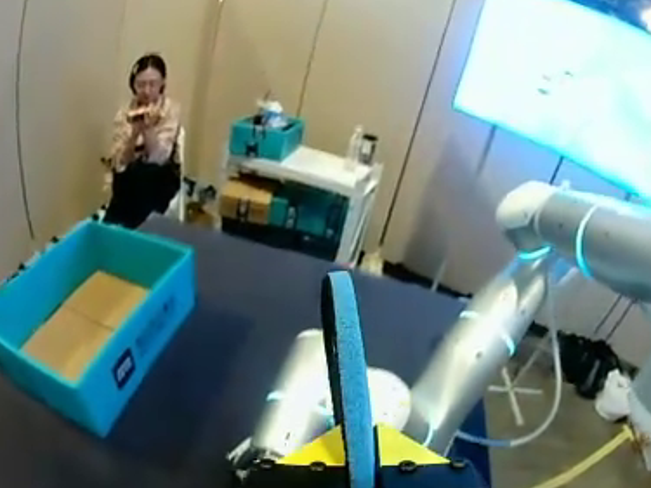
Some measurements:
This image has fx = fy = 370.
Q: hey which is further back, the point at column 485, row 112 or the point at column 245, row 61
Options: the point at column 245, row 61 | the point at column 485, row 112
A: the point at column 245, row 61
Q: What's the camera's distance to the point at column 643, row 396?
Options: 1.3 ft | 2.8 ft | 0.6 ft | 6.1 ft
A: 0.6 ft
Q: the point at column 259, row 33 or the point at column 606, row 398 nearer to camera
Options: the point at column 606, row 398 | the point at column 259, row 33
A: the point at column 606, row 398
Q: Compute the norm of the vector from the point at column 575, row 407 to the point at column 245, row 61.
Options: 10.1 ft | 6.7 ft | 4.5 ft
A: 10.1 ft
